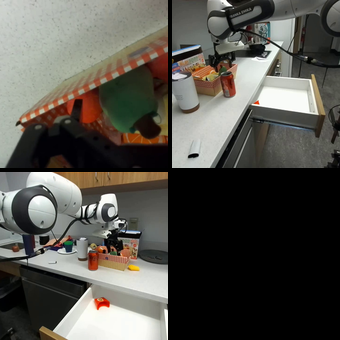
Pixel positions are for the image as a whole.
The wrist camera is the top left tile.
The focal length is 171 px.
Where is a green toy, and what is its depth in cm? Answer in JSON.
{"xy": [127, 97], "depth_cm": 15.3}
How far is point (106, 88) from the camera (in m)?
0.17
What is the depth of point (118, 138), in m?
0.27
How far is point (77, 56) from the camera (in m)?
0.23
